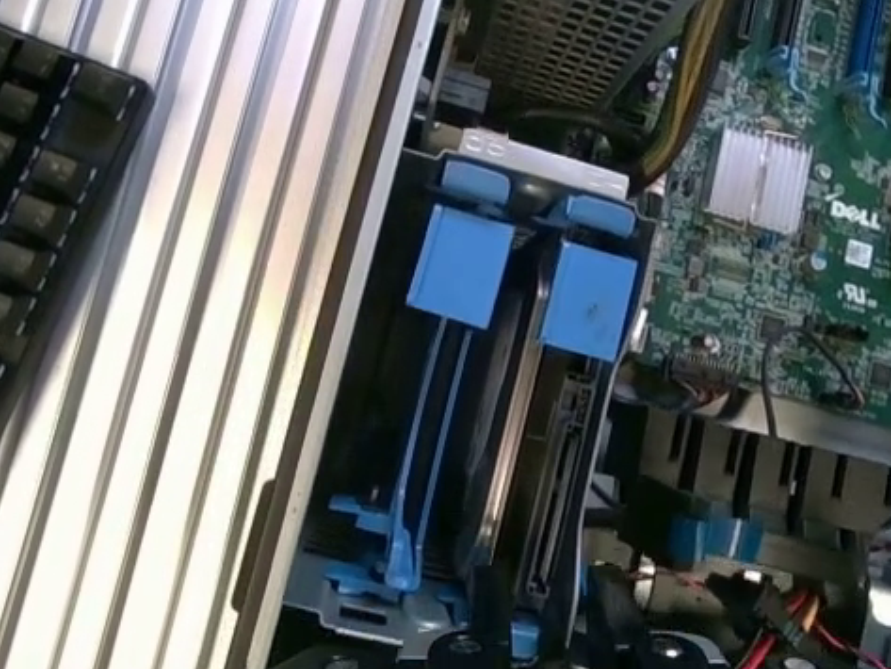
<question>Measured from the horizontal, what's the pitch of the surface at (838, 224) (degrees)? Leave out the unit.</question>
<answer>2</answer>
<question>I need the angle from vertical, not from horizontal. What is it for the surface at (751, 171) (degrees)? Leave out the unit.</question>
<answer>88</answer>
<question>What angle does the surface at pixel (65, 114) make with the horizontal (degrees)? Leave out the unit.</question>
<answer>14</answer>
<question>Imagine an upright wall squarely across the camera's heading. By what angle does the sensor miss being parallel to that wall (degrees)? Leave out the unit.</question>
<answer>84</answer>
